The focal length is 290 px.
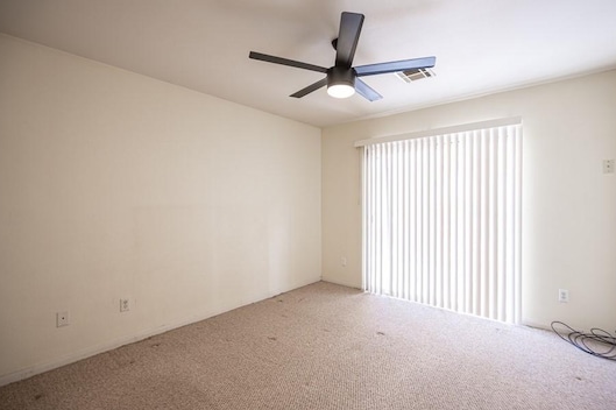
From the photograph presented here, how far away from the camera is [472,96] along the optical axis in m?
3.22

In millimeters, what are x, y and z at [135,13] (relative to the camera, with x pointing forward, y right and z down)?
(1975, -1119, -1259)

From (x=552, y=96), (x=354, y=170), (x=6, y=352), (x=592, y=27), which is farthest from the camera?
(x=354, y=170)

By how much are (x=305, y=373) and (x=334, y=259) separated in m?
2.47

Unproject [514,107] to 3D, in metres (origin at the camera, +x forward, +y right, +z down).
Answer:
(2.98, 2.25, -1.06)

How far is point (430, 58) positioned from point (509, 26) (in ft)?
2.31

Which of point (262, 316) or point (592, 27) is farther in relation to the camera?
point (262, 316)

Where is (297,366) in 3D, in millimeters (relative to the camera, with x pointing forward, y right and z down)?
(2392, -73, 1314)

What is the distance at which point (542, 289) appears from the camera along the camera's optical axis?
9.36 feet

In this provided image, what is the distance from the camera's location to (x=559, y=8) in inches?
66.9

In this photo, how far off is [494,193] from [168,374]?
11.6ft

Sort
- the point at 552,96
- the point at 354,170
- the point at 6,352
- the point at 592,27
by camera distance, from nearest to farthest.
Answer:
1. the point at 592,27
2. the point at 6,352
3. the point at 552,96
4. the point at 354,170

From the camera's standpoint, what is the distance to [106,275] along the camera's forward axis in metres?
2.75

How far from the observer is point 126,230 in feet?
9.41

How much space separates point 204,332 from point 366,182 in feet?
9.08

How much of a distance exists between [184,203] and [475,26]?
10.2ft

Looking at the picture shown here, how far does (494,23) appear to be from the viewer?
1.89 meters

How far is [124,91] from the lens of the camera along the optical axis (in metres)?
2.83

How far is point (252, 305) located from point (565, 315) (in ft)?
11.3

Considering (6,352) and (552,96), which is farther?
(552,96)

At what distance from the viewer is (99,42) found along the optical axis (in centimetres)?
235

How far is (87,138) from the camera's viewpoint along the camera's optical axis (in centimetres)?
263

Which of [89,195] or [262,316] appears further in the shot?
[262,316]
